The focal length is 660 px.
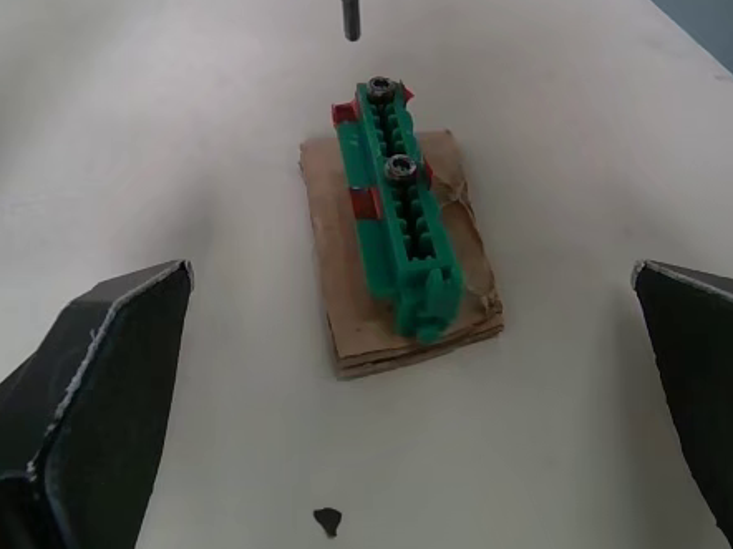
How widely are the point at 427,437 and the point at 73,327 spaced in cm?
5.0

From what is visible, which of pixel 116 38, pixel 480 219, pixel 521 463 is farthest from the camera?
pixel 116 38

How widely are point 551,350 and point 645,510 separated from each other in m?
0.026

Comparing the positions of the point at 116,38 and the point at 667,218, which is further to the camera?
the point at 116,38

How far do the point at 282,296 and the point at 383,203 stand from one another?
2.4cm

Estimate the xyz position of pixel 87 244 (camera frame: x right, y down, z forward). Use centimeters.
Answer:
(-5.1, -0.5, 11.7)

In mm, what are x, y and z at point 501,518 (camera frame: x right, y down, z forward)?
(18, 32, 87)

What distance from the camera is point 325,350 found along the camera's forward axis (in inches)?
4.07

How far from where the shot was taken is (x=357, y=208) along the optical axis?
110 mm

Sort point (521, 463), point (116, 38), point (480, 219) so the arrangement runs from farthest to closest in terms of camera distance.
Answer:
point (116, 38) → point (480, 219) → point (521, 463)

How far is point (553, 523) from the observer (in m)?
0.086

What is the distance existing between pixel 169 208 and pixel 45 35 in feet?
0.242

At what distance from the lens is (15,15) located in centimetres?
16.4

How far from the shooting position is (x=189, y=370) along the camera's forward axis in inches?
3.97

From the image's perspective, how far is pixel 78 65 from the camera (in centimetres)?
15.1

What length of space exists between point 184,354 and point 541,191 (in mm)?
70

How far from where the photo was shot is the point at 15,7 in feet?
0.549

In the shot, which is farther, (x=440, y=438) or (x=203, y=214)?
(x=203, y=214)

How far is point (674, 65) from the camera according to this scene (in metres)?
0.145

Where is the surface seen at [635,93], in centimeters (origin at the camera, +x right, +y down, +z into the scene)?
(5.8, -3.9, 13.9)

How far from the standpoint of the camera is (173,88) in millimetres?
145

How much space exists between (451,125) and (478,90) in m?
0.013

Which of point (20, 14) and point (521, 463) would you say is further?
point (20, 14)
